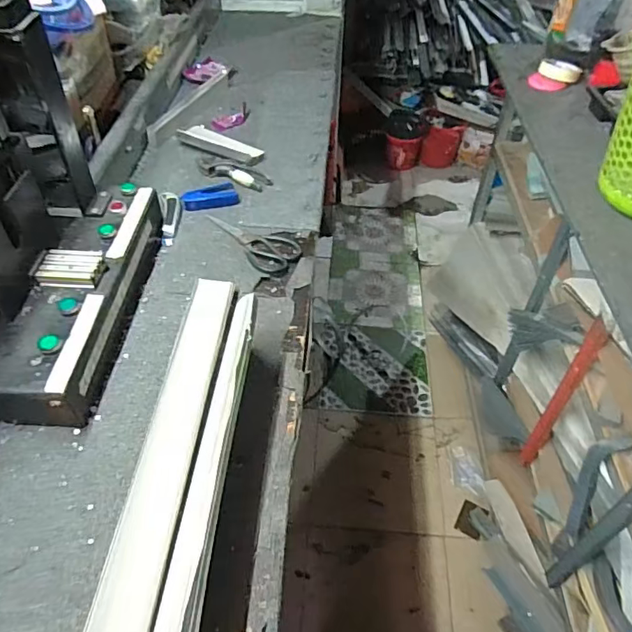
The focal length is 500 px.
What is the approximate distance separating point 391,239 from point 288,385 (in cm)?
176.8

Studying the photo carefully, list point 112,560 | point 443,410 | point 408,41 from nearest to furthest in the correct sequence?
point 112,560 → point 443,410 → point 408,41

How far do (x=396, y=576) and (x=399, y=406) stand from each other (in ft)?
1.888

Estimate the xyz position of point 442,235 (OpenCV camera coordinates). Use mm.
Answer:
(606, -388, 2419)

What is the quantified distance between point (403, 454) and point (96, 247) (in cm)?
122.9

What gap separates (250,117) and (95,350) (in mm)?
788

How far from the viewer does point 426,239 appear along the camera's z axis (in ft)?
7.916

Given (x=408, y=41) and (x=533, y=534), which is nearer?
(x=533, y=534)

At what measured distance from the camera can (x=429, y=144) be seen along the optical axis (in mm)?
2627

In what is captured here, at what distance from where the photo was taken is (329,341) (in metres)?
1.970

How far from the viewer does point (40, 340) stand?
67.4cm

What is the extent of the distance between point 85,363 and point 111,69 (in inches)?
32.51

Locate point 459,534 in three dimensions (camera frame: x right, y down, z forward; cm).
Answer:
(42.8, 65.1, 150.2)

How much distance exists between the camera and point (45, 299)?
73.7 cm

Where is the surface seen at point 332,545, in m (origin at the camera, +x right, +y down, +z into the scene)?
(0.048, 0.656, 1.438)

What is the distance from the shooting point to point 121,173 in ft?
3.440

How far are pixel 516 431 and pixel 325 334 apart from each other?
900 millimetres

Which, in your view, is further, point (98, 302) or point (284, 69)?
point (284, 69)

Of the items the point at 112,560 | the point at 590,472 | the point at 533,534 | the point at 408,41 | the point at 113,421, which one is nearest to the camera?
the point at 112,560

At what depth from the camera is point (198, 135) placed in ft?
3.800

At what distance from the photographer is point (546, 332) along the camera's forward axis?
1.041 metres

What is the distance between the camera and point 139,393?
734 mm

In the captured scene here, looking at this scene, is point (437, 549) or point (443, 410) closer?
point (437, 549)
